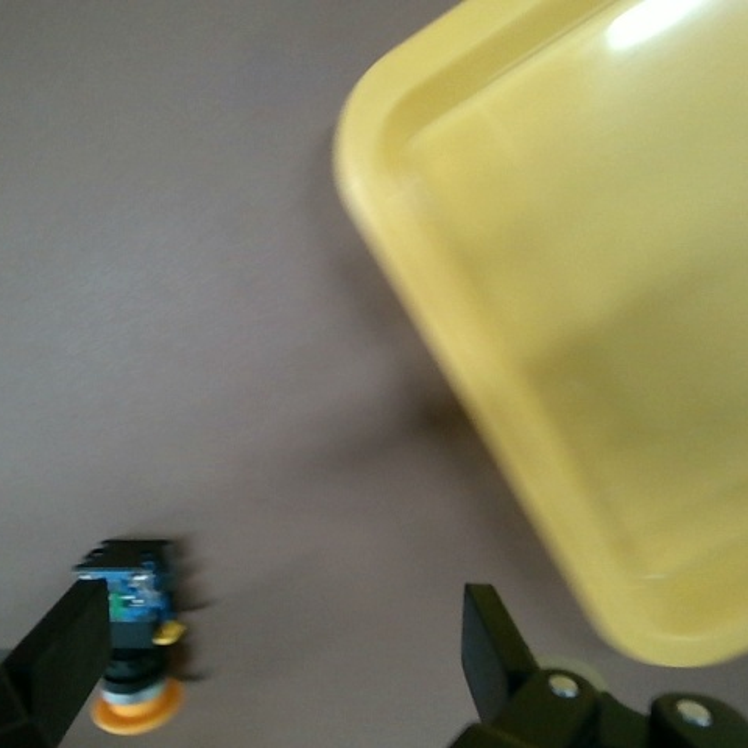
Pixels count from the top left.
1. Would you need to slide right to line up with the yellow tray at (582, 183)?
Yes
2. The yellow tray — how far ahead of the fingertips along the approach axis? (in centimeters) No need to be exact. Leave out the unit.
8
3. In the gripper's frame of reference, is the yellow tray up or down from the jaws' axis, and how much? (in centimeters) No need to be exact. Leave out the unit. Count down as positive.
-13
